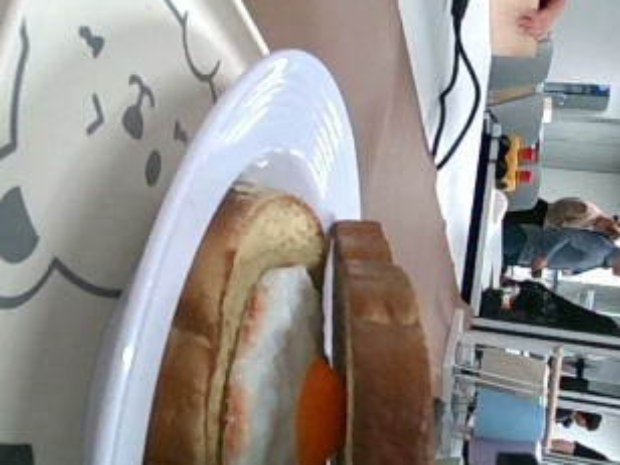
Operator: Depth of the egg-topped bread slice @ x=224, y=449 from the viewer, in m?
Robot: 0.203 m.
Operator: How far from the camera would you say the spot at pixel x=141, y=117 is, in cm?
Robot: 21.8 cm.
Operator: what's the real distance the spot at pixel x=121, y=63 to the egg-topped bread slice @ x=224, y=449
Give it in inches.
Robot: 4.1 in.
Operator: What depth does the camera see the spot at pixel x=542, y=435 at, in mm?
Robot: 1223 mm.
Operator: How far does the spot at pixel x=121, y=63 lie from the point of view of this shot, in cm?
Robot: 20.4 cm.
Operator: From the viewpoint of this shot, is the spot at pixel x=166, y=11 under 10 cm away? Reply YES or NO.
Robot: NO.
